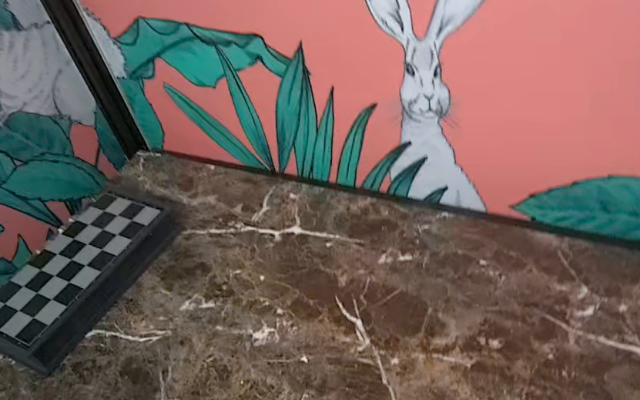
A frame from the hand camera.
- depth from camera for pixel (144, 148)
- 97.5 centimeters
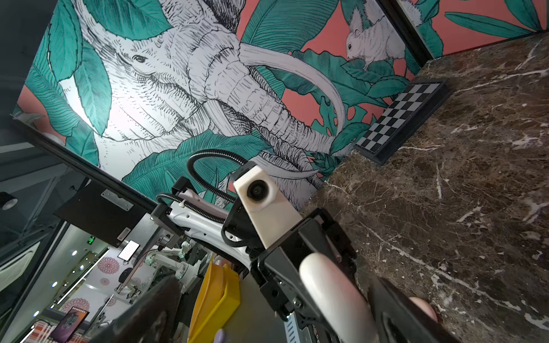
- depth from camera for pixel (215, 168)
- 73.3 centimeters
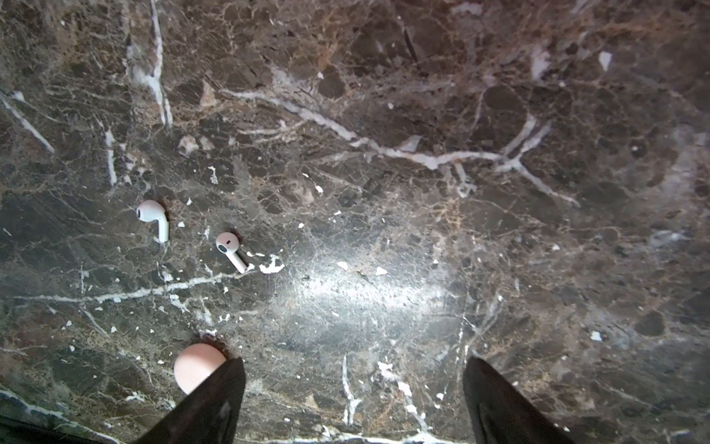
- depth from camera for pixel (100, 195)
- 20.4 centimeters
